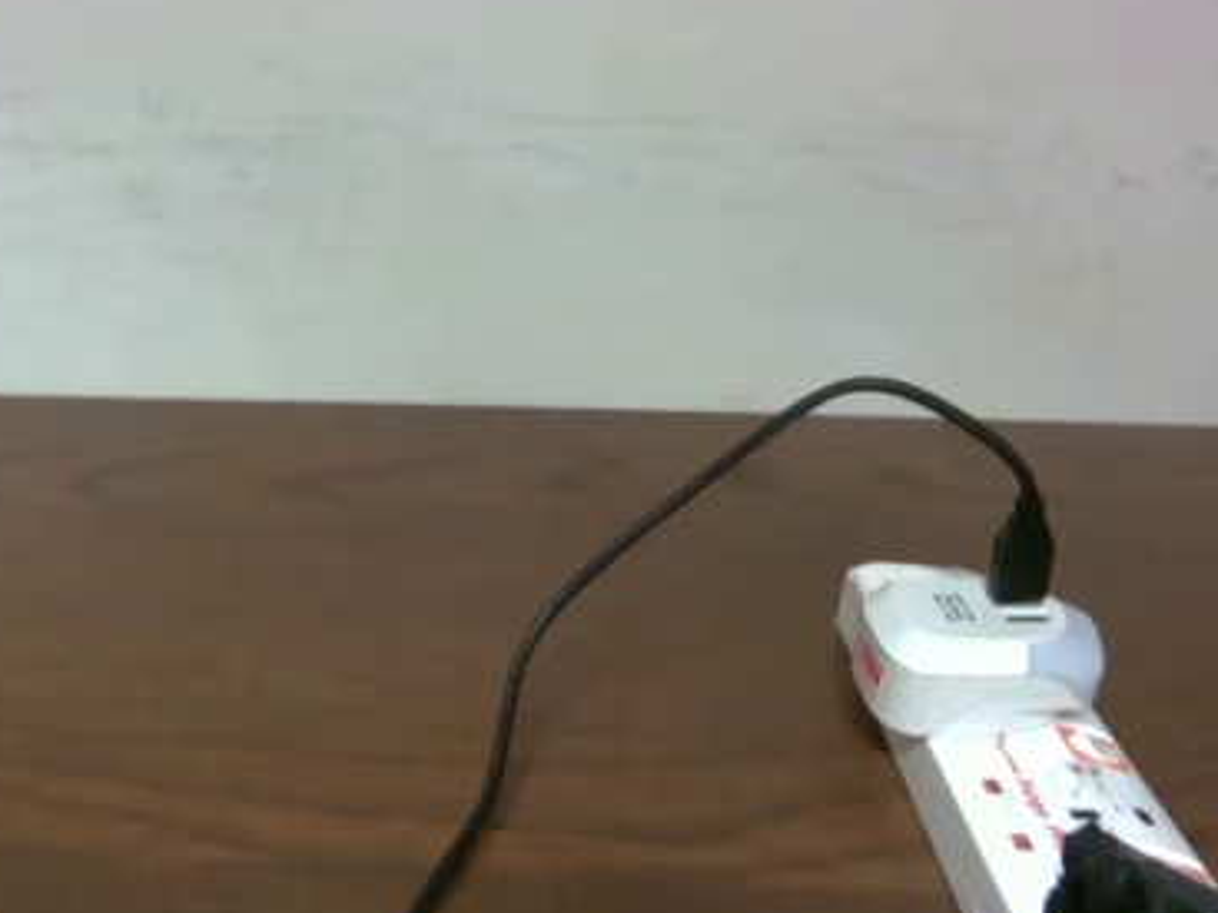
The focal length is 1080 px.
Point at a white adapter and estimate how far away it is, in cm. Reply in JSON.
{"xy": [980, 672], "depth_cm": 32.2}
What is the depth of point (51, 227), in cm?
59.1
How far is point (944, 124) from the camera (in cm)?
53.5
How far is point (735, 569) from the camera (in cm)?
46.7
